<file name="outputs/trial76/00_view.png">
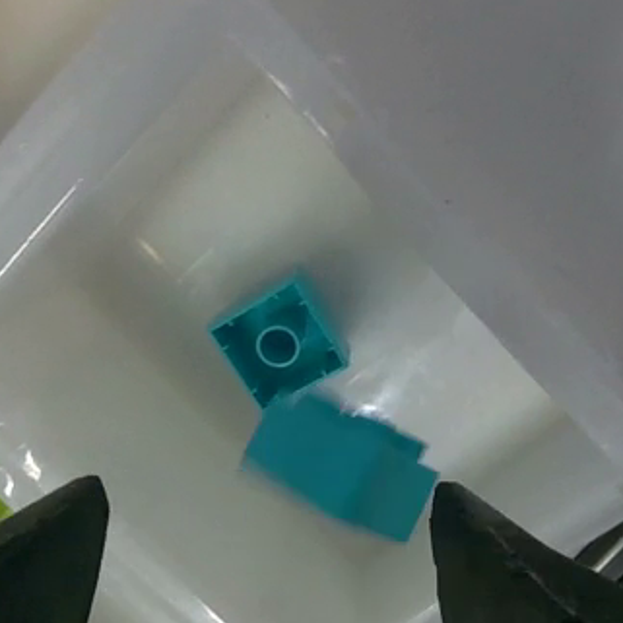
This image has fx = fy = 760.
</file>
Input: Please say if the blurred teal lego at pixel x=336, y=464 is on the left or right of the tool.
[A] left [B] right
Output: B
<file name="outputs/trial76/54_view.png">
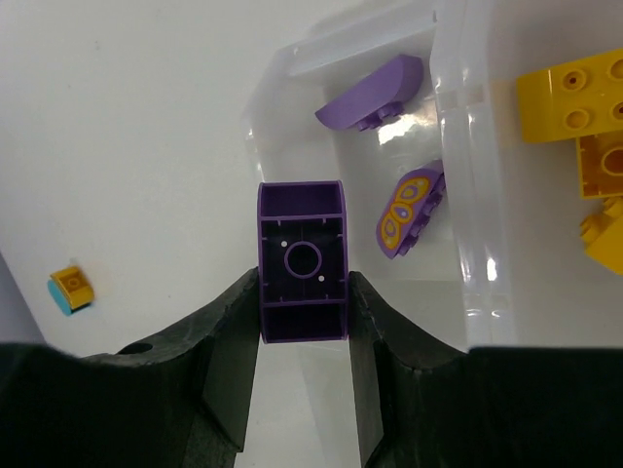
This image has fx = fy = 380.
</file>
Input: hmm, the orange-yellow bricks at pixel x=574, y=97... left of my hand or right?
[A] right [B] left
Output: A
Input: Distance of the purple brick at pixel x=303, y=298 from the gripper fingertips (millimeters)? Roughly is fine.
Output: 14 millimetres
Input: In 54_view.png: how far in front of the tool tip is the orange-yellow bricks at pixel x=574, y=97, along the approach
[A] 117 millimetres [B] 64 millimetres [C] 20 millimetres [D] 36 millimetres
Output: B
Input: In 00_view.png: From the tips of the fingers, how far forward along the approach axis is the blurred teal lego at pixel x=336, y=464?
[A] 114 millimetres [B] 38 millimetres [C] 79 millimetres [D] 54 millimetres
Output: B
